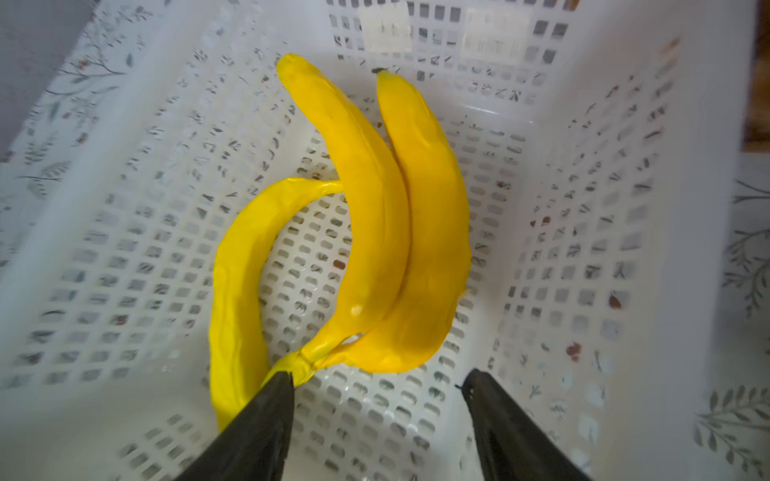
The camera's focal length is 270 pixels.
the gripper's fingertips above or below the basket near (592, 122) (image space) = below
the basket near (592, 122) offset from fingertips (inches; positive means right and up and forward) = [4.5, 2.9, 3.7]
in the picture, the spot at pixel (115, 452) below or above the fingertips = below
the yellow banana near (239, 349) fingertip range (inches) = 4.9
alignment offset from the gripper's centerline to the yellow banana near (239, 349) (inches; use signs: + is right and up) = [-3.7, -2.1]
